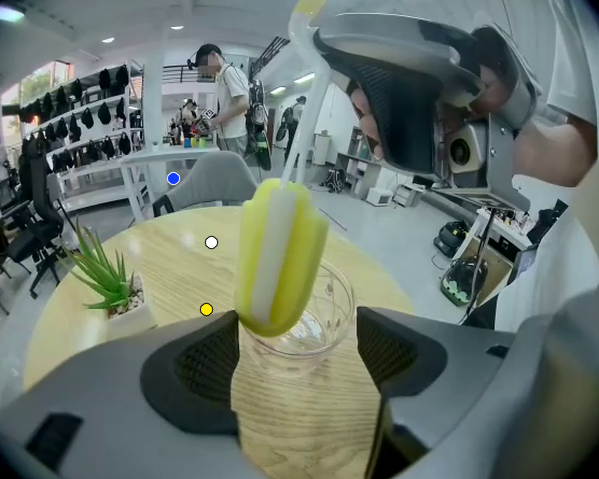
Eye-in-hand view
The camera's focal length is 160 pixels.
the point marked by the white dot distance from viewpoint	0.9 feet
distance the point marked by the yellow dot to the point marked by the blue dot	10.9 feet
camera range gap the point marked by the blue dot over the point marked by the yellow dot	7.3 feet
